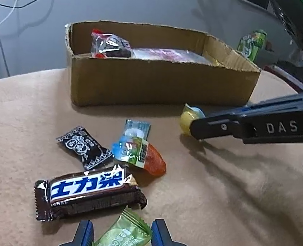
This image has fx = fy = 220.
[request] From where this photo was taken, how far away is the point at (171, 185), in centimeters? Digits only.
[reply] 17.5
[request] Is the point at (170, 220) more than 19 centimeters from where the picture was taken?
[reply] no
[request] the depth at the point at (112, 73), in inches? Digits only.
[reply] 8.7
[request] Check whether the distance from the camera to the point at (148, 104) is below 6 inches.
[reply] no
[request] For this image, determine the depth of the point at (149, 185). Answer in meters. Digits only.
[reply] 0.171
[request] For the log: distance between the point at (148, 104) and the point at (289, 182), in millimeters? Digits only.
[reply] 193
